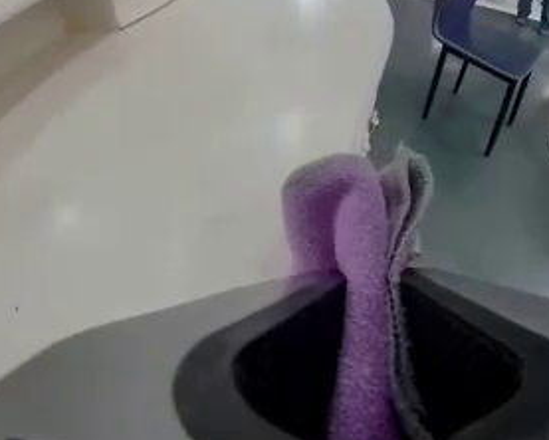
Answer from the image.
less depth (the point at (177,145) vs the point at (397,141)) - the point at (177,145)
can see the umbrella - no
pixel of the white tabletop - (131,187)
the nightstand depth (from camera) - can't see any nightstand
measured depth of the point at (359,133) - 0.197 m
cloth in frame - yes
